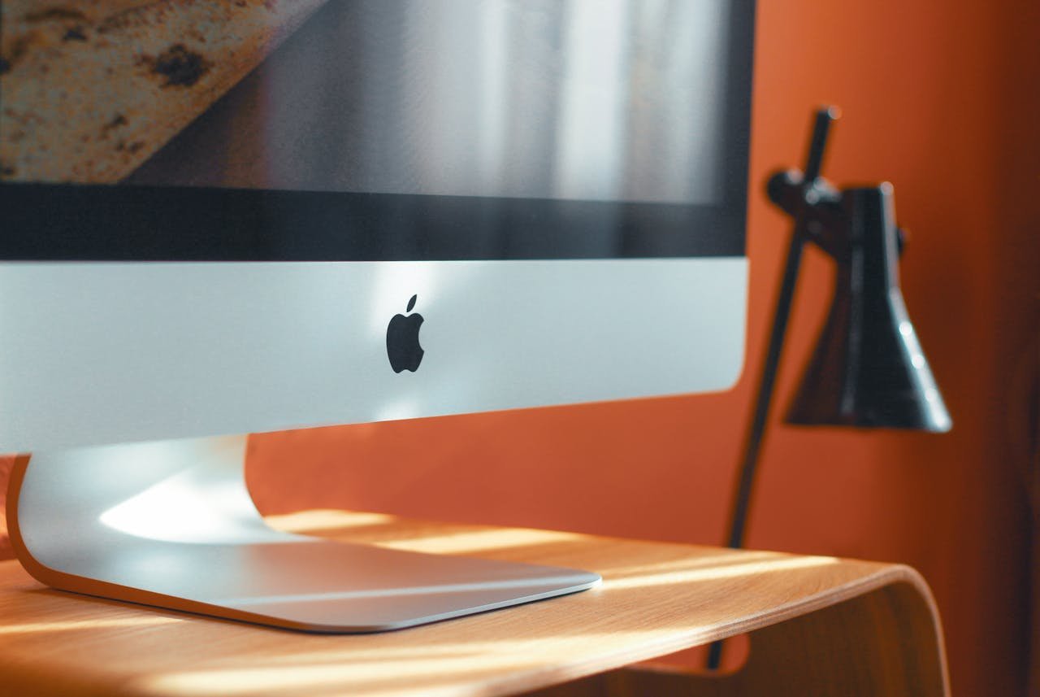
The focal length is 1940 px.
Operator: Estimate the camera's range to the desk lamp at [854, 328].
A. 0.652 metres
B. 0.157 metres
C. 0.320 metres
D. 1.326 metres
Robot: D
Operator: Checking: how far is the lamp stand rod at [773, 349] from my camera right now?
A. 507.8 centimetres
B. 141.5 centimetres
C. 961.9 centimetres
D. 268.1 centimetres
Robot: B
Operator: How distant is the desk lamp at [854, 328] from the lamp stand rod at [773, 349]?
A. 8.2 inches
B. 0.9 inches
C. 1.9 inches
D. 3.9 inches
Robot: D
